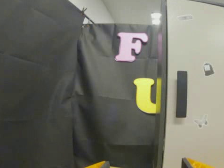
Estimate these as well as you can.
| depth at the spot at pixel 117,71 | 1.40 m |
| deeper object, the dark bar handle at 181,93 vs the spot at pixel 95,117 | The spot at pixel 95,117 |
| the spot at pixel 91,150 or the cabinet door at 211,95 nearer camera | The cabinet door at 211,95 |
| the spot at pixel 77,134 camera depth | 1.26 m |
| farther one between the spot at pixel 205,124 and the spot at pixel 101,27 | The spot at pixel 101,27 |
| distance from camera to the spot at pixel 171,167 | 0.46 m |
